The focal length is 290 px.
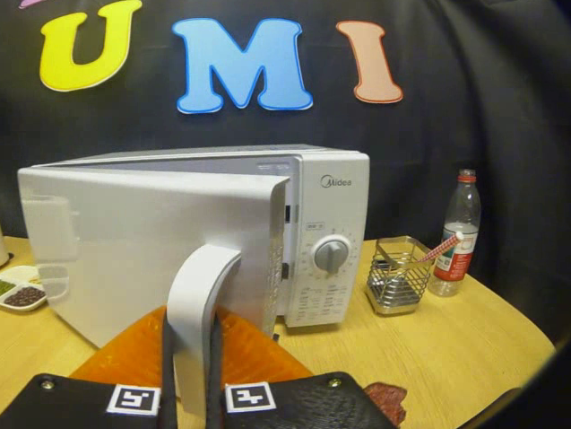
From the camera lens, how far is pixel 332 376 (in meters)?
0.079

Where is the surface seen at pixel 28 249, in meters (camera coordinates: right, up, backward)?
(-0.624, -0.119, -0.522)

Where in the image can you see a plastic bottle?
[454, 266]

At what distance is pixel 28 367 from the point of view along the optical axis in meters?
0.183

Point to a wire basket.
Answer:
(399, 275)

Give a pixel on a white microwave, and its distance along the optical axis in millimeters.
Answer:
[327, 235], 295 millimeters

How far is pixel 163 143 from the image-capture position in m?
0.627

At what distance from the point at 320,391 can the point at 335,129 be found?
710mm

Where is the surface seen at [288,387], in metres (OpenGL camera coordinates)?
(0.006, -0.058, -0.074)

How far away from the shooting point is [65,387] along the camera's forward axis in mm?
52

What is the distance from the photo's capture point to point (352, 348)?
0.309 m

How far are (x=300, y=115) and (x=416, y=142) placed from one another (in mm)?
348

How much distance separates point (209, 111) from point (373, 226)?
20.98 inches

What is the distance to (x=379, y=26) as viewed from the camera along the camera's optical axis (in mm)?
684

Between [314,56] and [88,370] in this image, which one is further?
[314,56]

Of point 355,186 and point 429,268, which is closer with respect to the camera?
point 355,186

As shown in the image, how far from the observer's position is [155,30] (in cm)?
55.5

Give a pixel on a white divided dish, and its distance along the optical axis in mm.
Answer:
(11, 286), 323 mm

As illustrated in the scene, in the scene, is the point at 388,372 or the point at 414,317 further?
the point at 414,317

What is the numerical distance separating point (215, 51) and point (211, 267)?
69.3 centimetres

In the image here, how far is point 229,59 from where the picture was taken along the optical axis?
2.021ft
